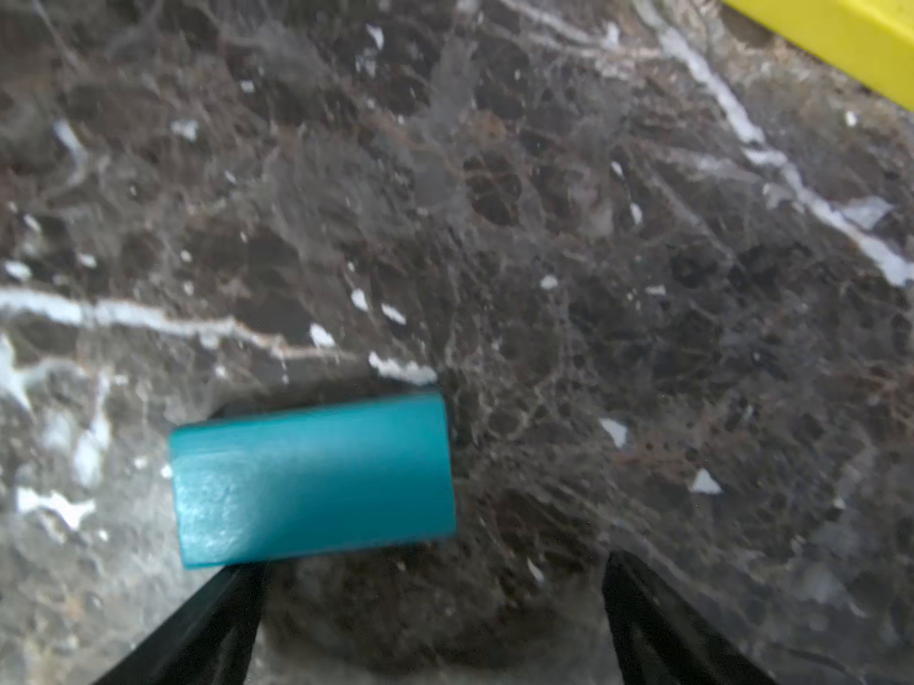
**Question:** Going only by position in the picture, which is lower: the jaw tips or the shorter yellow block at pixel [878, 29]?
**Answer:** The jaw tips.

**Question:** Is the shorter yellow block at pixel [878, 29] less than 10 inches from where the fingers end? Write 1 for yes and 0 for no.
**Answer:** 1

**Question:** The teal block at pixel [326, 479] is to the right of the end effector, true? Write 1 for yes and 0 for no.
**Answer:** 0

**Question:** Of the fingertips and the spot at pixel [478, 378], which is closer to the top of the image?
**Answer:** The spot at pixel [478, 378].

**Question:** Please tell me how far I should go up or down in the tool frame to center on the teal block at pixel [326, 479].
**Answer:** Up by 1.1 inches.

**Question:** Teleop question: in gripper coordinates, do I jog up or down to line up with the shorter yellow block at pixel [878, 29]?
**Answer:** Up.

